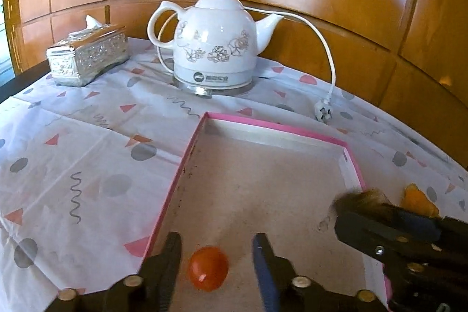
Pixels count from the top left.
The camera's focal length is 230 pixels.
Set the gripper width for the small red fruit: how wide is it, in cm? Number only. 2.5
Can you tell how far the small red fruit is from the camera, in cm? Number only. 12.5
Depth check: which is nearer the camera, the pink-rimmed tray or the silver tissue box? pink-rimmed tray
